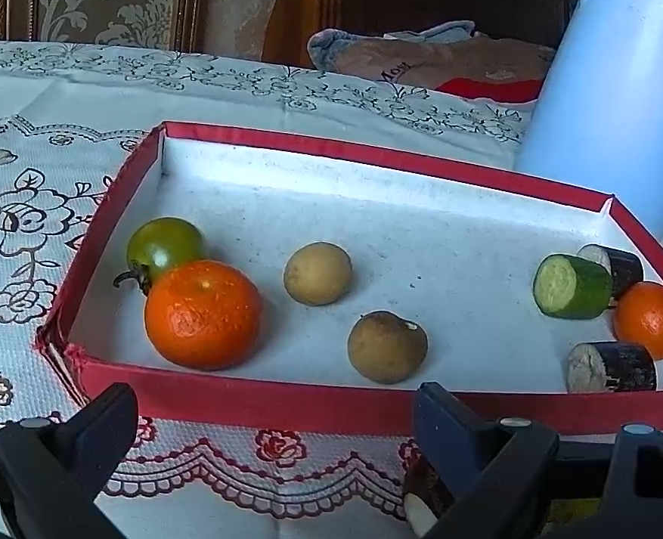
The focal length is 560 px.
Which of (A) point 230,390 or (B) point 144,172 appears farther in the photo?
(B) point 144,172

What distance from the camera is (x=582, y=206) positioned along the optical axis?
0.369m

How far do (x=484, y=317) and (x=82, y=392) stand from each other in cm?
18.9

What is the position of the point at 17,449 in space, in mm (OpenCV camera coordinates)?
(-51, 30, 79)

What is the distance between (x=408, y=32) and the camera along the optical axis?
1359 mm

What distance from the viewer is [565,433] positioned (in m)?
0.212

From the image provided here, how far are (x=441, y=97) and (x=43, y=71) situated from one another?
1.416ft

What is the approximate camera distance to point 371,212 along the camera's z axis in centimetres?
33.5

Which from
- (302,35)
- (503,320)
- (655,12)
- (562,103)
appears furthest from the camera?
(302,35)

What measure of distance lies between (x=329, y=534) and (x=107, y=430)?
0.282 feet

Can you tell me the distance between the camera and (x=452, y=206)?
355 mm

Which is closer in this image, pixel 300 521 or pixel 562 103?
pixel 300 521

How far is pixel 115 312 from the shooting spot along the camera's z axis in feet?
0.712

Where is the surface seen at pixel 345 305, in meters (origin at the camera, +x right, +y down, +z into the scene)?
(0.007, 0.016, 0.259)

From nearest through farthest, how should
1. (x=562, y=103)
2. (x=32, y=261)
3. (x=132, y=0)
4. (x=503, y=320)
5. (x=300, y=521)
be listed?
1. (x=300, y=521)
2. (x=32, y=261)
3. (x=503, y=320)
4. (x=562, y=103)
5. (x=132, y=0)

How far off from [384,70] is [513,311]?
2.779 feet

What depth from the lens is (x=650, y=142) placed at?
1.219 feet

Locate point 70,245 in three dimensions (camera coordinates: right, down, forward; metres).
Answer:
(-0.124, -0.011, 0.251)

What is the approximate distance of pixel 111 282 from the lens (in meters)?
0.222

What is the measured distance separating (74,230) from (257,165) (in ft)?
0.378

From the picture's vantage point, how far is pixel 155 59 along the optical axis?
53.7 centimetres

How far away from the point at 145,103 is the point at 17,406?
313mm

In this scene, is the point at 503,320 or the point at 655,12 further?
the point at 655,12
